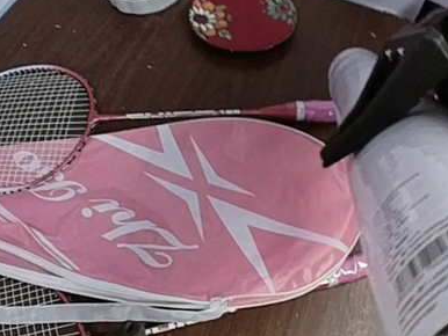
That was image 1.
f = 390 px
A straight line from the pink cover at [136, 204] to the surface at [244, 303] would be 0.154 meters long.
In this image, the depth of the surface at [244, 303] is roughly 0.336 meters.
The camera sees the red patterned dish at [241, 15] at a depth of 0.544 meters.
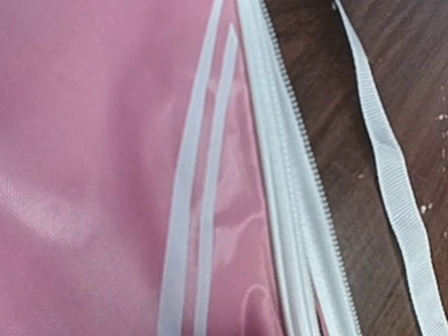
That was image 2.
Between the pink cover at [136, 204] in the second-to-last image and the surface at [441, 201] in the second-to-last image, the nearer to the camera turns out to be the surface at [441, 201] in the second-to-last image.
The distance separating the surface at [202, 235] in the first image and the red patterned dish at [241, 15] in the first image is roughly 0.335 meters.
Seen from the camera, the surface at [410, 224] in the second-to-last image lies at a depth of 0.093 meters.
